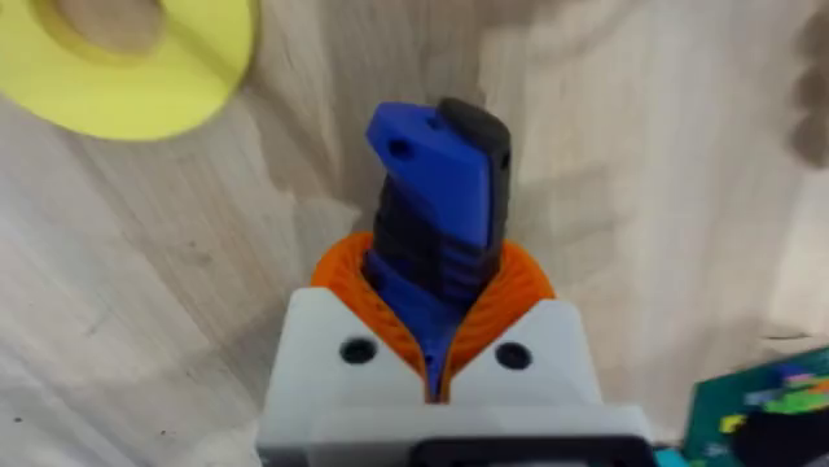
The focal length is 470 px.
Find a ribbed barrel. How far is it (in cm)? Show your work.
Location: (434, 169)
Edge pixels: (370, 248), (502, 252)
Size in pixels = √((502 - 370)² + (252 - 248)²) = 132 px
Real size ≈ 4.7 cm
Distance from the camera = focal length × real size / size in pixels = 470 × 4.7 / 132 = 16.7 cm
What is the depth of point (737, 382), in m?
0.356
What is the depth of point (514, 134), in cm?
21.3
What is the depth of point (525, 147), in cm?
21.7
